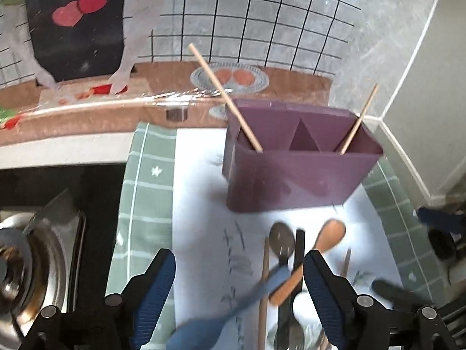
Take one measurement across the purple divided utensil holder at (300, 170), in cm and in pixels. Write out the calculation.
Physical size ≈ 13.1 cm
Opposite edges: (299, 207), (306, 104)
Size in the image = √((306 − 299)² + (207 − 104)²) = 103 px
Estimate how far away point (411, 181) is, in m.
0.328
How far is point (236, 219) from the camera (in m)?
0.287
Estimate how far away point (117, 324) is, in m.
0.062
